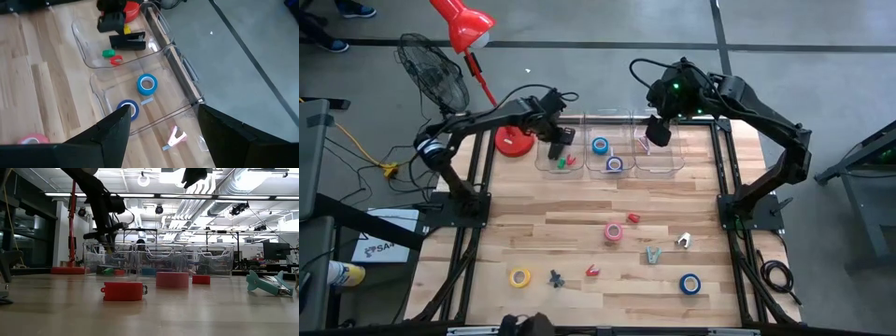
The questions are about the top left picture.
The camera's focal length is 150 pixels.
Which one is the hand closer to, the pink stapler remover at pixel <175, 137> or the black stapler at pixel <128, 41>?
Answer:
the pink stapler remover
